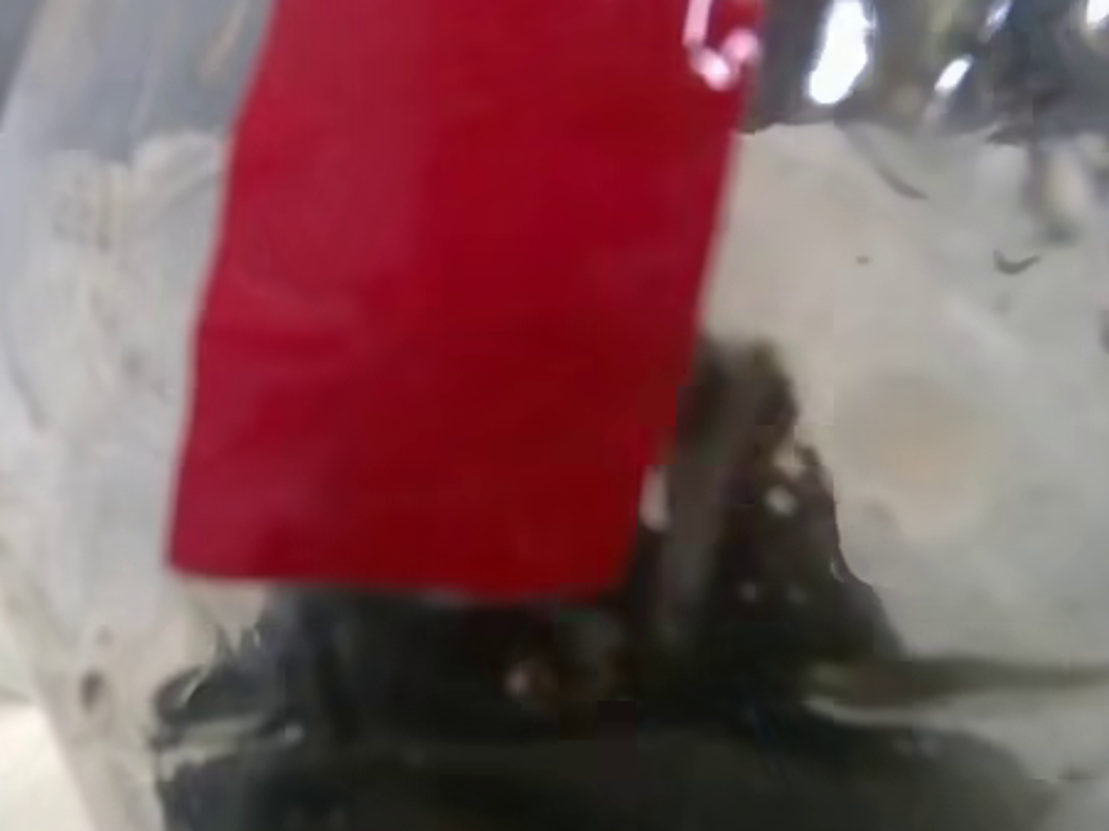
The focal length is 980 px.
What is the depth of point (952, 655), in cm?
12.1
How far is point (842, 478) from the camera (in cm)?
12.5
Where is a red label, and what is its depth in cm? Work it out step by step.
Position in the image: (480, 148)
Opposite edges: (231, 154), (709, 247)
Size in pixels = √((709 - 231)² + (247 - 154)²) = 487 px
Physical size ≈ 6.4 cm
Distance from the camera = focal length · physical size / size in pixels = 980 · 6.4 / 487 = 12.9 cm
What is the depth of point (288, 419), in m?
0.119
